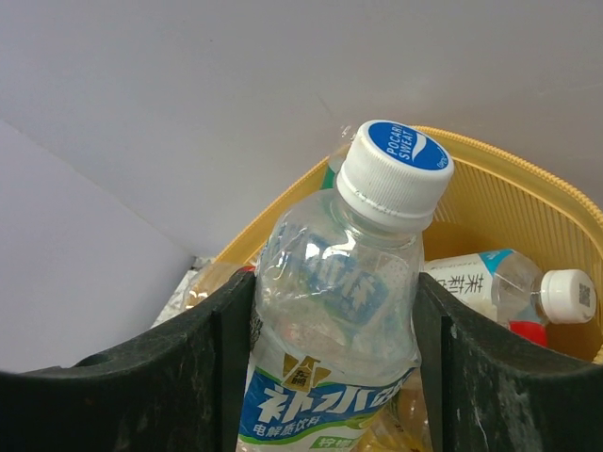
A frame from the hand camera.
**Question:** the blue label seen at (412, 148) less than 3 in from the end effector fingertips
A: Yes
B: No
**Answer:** A

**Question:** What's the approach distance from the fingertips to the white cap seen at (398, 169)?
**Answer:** 0.4 in

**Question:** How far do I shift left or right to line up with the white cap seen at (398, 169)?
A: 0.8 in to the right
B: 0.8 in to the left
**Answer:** A

